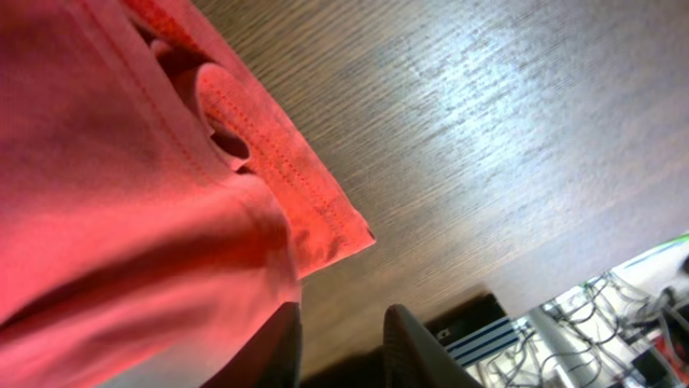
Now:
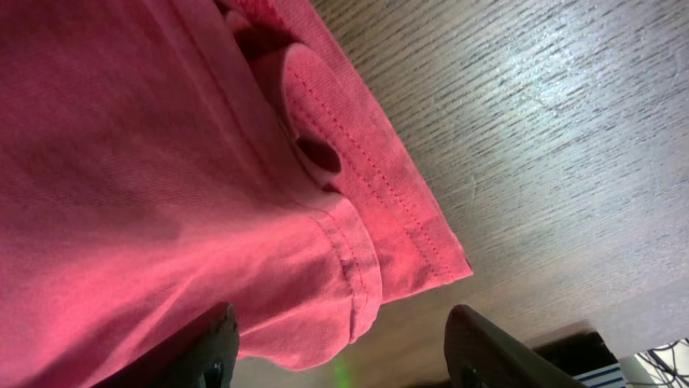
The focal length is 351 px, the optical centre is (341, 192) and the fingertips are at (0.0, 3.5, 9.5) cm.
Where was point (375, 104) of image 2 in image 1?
[277, 107]
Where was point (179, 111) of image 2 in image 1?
[117, 115]
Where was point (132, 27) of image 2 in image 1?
[78, 55]
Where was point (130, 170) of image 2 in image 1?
[78, 162]
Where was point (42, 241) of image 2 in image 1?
out of view
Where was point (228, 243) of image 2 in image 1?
[165, 220]
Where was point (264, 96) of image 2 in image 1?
[183, 102]
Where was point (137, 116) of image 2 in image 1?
[82, 120]
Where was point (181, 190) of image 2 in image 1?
[122, 176]
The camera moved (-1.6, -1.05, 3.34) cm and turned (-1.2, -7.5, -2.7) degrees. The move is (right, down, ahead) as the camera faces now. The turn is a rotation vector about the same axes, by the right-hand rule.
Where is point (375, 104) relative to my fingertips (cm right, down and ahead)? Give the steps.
Same point in image 1: (277, 107)
Lens distortion: small
With the camera's turn undone = (277, 107) rotated by (1.2, 7.5, 2.7) degrees = (328, 99)
Shift in x = 328 - 375 = -47 px
Pixels from centre = 328 - 341 = -13 px
Depth = (focal length * move right - pixels from centre * move ahead) / shift = (351 * (-1.6) - (-13) * 3.34) / (-47) = (-561.6 - (-43.42)) / (-47) = -518.18 / (-47) = 11.0 cm
Right of the camera = (x - centre x) * depth / focal length = (375 - 341) * 11.0 / 351 = 1.1 cm
Down from the camera = (y - centre y) * depth / focal length = (104 - 192) * 11.0 / 351 = -2.8 cm
From the fingertips = (right, down, depth) - fingertips = (1.1, -2.8, 11.0) - (0.0, 3.5, 9.5) = (1.1, -6.3, 1.5) cm
Between the fingers? no
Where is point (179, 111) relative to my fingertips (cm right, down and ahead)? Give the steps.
Same point in image 1: (117, 115)
Lens distortion: small
With the camera's turn undone = (117, 115) rotated by (1.2, 7.5, 2.7) degrees = (180, 104)
Shift in y = 104 - 111 = -7 px, too small to triangulate
Depth by eye ≈ 9.7 cm
Right of the camera = (x - centre x) * depth / focal length = (179 - 341) * 9.7 / 351 = -4.5 cm
Down from the camera = (y - centre y) * depth / focal length = (111 - 192) * 9.7 / 351 = -2.2 cm
From the fingertips = (right, down, depth) - fingertips = (-4.5, -2.2, 9.7) - (0.0, 3.5, 9.5) = (-4.5, -5.7, 0.2) cm
Between the fingers? no
